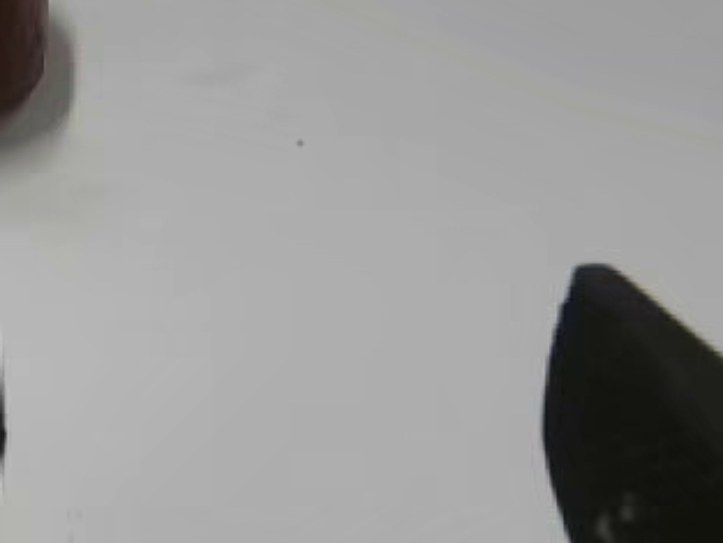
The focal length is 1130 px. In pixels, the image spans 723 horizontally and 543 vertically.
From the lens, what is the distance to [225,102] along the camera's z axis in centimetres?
38.8

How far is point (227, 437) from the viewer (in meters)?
0.338

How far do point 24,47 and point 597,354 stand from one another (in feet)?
0.929

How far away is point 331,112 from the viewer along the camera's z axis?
1.281ft

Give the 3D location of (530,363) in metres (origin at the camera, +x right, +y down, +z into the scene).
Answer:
(0.051, 0.028, 0.357)

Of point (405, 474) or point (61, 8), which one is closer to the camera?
point (405, 474)

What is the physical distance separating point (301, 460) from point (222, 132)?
0.115 metres

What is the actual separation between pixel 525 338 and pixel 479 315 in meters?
0.016

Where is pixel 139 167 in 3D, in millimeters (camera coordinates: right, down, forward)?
(-74, -34, 375)

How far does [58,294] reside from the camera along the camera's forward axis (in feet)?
1.155

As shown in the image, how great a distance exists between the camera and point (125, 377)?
343 millimetres

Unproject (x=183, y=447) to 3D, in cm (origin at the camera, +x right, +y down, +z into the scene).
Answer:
(-5.2, 5.1, 33.6)

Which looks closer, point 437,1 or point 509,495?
point 509,495

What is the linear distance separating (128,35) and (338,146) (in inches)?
3.46

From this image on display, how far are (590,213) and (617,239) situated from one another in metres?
0.012

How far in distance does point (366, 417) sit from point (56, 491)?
0.091 meters

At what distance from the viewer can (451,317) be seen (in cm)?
36.1

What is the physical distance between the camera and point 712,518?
3.52 inches

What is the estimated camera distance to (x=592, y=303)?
0.371ft

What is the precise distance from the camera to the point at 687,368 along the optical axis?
3.96 inches
